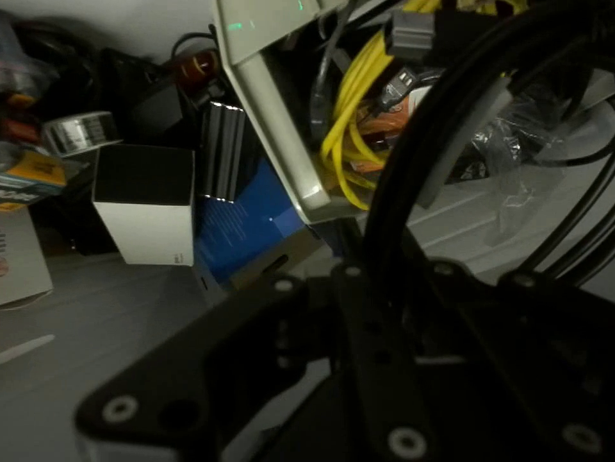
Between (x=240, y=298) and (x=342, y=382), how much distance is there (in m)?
0.034

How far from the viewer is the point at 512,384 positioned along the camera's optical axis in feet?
0.266

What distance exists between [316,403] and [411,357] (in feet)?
0.065

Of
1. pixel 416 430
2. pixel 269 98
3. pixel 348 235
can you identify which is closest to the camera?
pixel 416 430

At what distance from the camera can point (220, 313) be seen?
105 mm

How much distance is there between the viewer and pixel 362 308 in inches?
3.97

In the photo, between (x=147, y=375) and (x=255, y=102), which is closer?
(x=147, y=375)

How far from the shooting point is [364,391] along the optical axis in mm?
77

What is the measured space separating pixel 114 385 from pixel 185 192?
25.8 cm

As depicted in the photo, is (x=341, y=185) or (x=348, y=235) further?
(x=341, y=185)

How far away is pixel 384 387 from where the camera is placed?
3.00 inches

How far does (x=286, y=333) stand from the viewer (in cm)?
11.8

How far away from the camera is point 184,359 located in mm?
90

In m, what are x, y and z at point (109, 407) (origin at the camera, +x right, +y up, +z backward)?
(-0.033, -0.029, -0.078)

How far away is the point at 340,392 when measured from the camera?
86mm

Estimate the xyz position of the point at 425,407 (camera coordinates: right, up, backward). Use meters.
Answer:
(0.018, -0.027, -0.073)

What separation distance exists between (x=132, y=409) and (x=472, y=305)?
7.2cm
